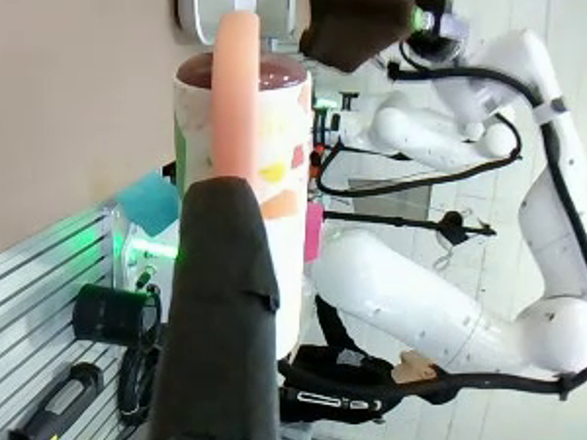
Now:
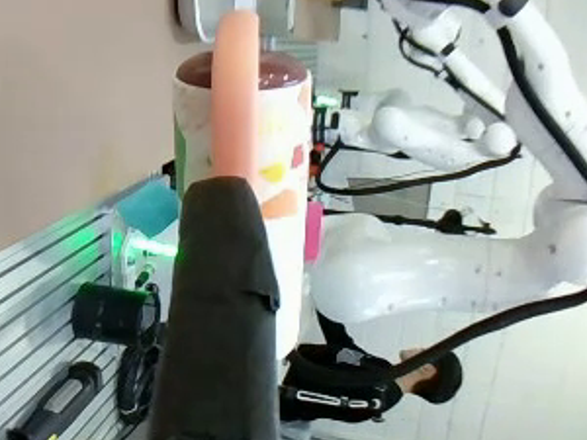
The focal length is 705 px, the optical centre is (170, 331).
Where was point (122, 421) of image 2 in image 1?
[123, 422]
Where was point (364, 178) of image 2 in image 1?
[365, 180]
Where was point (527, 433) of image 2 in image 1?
[528, 434]
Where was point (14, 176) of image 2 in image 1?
[15, 178]
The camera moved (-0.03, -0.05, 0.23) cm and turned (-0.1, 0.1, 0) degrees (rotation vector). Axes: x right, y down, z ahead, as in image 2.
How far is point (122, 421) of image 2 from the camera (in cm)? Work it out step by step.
Same point in image 1: (123, 422)
Lens distortion: small
Without the rotation = (123, 422) rotated by (0.1, -0.1, 0) degrees = (122, 421)
Shift in x = 122 − 122 = 0 px, too small to triangulate
Depth ≈ 119.3 cm
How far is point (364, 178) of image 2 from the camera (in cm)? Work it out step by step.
Same point in image 1: (365, 180)
Lens distortion: too large to triangulate
Depth ≈ 264.9 cm
